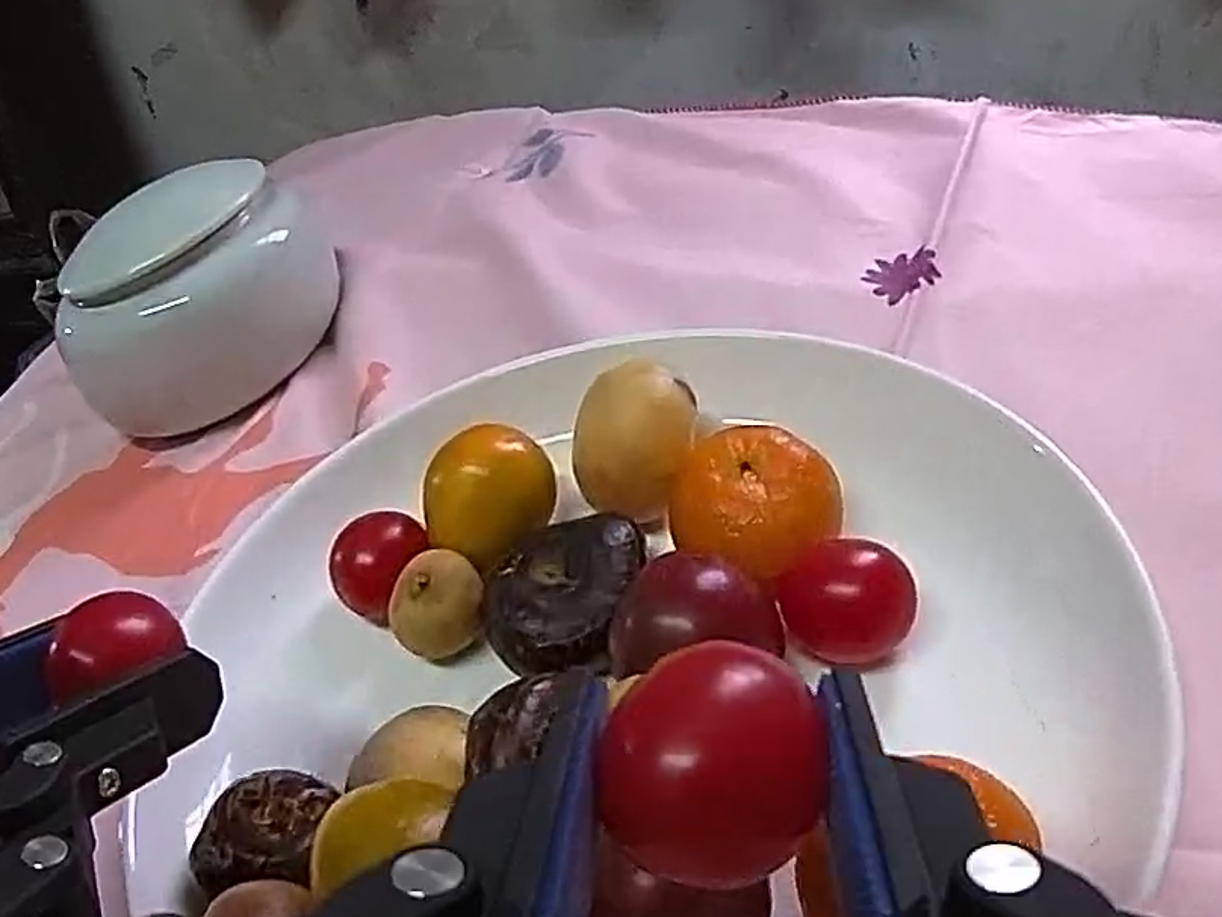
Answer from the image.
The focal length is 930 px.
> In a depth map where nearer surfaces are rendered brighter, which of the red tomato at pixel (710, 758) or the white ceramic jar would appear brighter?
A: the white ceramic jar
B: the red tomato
B: the red tomato
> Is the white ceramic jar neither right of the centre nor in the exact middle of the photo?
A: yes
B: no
A: yes
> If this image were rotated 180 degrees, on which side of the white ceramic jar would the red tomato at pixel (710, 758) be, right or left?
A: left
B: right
A: left
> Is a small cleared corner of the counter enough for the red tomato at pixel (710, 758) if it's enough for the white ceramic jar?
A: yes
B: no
A: yes
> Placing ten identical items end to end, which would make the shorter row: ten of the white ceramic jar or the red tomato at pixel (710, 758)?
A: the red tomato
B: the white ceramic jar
A: the red tomato
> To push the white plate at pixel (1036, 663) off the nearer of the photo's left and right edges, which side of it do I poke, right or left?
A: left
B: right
A: left
